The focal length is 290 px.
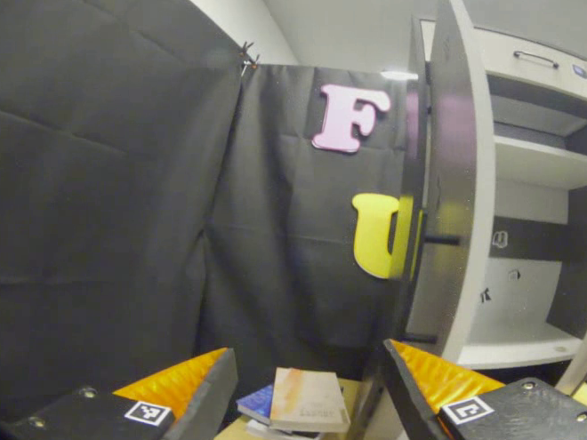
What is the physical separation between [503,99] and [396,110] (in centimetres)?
53.2

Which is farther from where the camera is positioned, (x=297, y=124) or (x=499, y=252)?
(x=297, y=124)

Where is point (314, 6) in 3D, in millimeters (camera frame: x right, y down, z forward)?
(159, -1953, 1676)

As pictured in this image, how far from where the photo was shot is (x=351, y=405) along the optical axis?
0.63m

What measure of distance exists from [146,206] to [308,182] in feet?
1.77

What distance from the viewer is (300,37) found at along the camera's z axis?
2.13m

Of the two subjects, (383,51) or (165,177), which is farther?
(383,51)

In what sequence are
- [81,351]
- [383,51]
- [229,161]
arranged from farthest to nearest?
[383,51] > [229,161] > [81,351]

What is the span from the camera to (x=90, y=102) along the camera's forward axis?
0.51 metres

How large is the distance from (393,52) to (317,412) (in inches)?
114.24

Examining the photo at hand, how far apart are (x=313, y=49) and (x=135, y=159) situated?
242.1cm

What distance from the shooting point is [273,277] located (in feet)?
3.03

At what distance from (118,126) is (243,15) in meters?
1.56

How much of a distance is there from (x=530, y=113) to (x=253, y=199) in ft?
3.02

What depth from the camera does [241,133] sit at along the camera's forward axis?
3.346 feet

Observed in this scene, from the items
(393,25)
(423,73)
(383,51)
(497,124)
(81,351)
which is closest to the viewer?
(423,73)

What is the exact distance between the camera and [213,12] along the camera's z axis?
1.17 m

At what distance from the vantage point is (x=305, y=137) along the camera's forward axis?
101.1 cm

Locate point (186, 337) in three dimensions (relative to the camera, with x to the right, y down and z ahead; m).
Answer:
(-0.364, 0.456, 0.843)

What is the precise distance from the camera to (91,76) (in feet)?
1.58

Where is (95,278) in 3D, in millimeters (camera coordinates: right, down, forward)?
(-495, 173, 574)

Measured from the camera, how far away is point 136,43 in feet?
1.89

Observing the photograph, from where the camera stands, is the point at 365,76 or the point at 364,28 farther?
the point at 364,28
